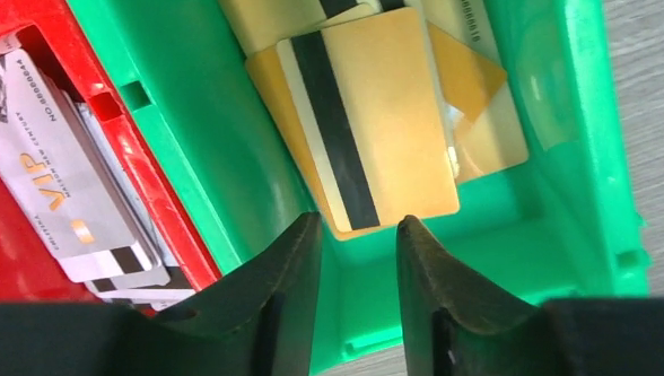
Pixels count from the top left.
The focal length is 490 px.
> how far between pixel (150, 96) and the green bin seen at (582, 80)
Around 4.2 in.
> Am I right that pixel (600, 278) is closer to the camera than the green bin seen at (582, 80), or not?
No.
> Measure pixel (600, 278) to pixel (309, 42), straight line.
Roughly 5.0 in in a straight line.
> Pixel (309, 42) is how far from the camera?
Looks like 7.0 in.
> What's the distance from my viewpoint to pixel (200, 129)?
The depth is 5.5 in.
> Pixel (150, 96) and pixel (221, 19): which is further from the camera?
Farther: pixel (221, 19)
